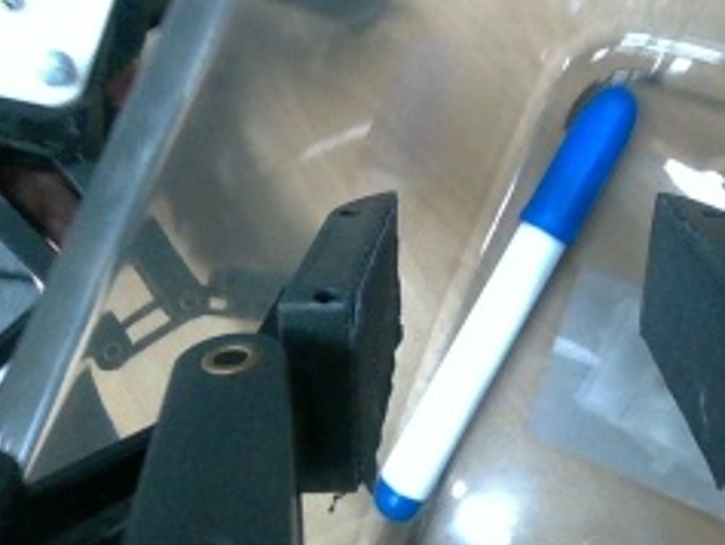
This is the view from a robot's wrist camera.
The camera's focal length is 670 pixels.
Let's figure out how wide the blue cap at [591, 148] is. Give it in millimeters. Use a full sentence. Side to side, the width of the blue cap at [591, 148] is about 16mm.
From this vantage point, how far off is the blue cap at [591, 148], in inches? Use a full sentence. The z-distance from the camera to the blue cap at [591, 148] is 7.4in.
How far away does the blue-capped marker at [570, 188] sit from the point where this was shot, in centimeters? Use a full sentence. The camera sees the blue-capped marker at [570, 188] at a depth of 18.8cm.
